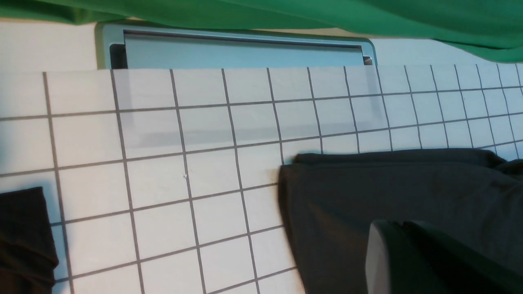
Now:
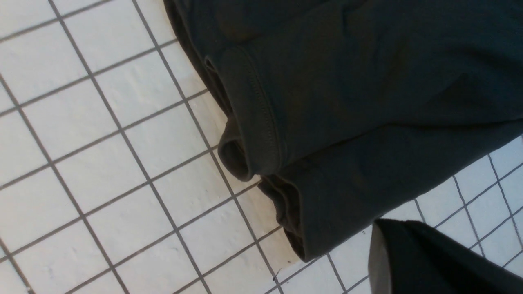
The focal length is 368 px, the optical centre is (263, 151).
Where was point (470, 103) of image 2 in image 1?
out of view
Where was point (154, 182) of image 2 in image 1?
out of view
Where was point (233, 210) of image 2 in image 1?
out of view
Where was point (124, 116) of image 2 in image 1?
out of view
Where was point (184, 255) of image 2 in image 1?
out of view
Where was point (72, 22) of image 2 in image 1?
out of view
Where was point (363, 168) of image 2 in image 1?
out of view
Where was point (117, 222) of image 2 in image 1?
out of view
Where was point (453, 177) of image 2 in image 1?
out of view
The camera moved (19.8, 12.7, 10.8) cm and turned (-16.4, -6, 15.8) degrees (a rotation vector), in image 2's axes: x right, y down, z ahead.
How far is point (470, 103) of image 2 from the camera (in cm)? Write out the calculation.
Same point in image 1: out of view, so can't triangulate
Depth ≈ 27.5 cm
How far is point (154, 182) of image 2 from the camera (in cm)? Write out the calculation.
Same point in image 1: out of view, so can't triangulate
Depth ≈ 25.7 cm
